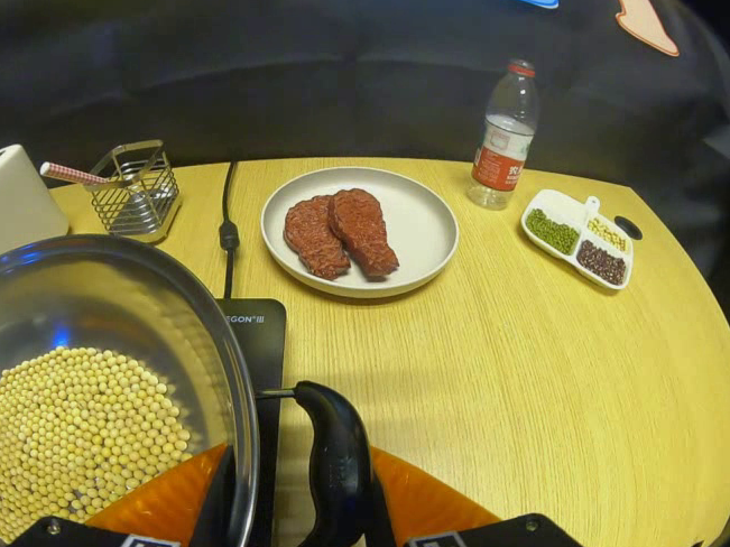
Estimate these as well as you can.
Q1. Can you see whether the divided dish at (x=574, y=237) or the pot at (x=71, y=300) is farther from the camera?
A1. divided dish

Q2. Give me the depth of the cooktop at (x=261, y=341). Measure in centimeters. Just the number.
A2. 23.3

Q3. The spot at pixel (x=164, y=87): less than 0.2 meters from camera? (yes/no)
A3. no

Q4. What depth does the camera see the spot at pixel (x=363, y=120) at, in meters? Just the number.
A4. 0.486

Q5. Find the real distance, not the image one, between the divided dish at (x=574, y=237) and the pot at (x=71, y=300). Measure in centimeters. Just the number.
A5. 52.0

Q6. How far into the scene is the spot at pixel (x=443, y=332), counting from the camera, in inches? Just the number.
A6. 12.4

